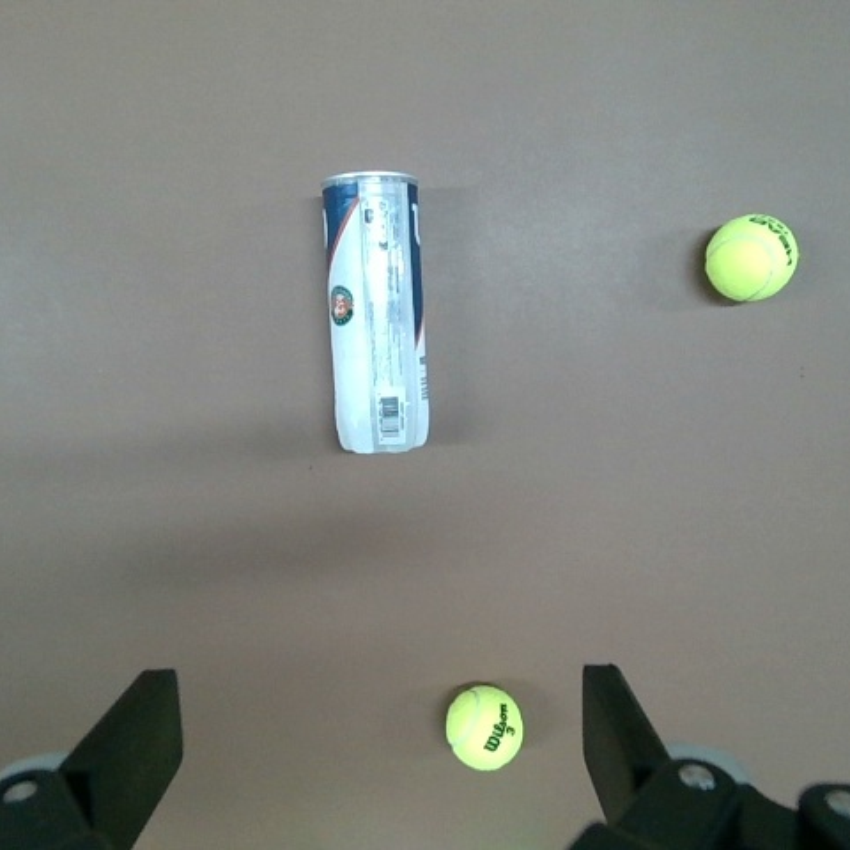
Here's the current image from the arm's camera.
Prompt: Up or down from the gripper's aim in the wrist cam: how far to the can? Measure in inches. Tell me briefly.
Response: Roughly 4.8 inches up.

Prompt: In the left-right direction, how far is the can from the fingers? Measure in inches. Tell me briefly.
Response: 1.0 inches left, roughly.

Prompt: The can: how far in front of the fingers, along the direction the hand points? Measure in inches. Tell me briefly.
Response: About 14.6 inches along the axis.

